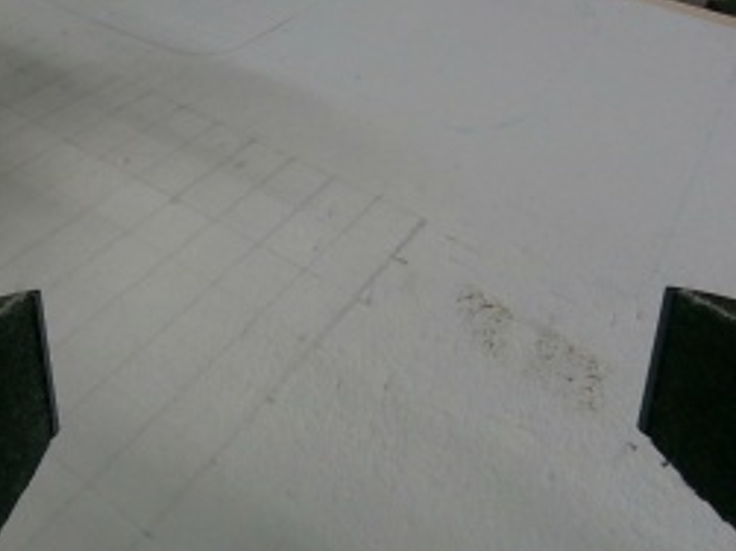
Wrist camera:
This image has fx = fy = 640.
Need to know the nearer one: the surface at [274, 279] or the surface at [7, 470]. The surface at [7, 470].
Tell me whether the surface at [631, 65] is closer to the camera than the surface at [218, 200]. No.
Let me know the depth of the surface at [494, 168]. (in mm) Around 265 mm.
